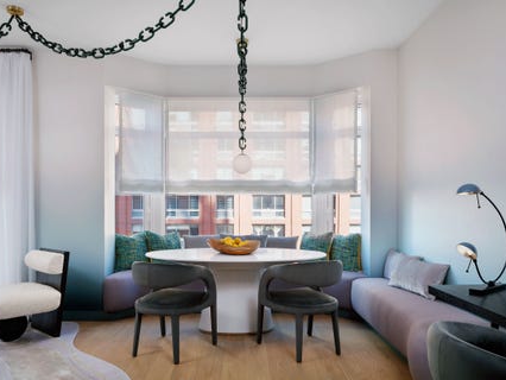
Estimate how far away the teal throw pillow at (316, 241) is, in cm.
513.7
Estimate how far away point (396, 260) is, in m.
4.574
